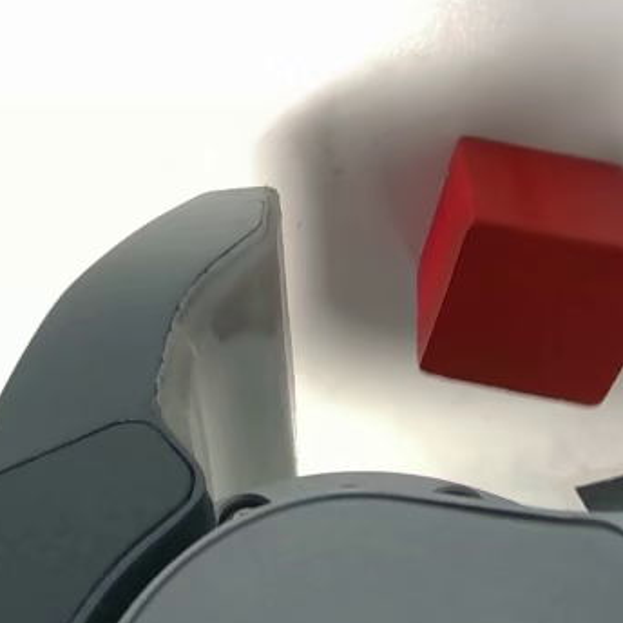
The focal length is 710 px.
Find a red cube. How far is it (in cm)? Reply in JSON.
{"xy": [540, 270], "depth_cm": 13.2}
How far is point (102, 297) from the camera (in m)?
0.094
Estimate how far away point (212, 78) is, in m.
0.162
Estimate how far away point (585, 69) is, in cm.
14.8
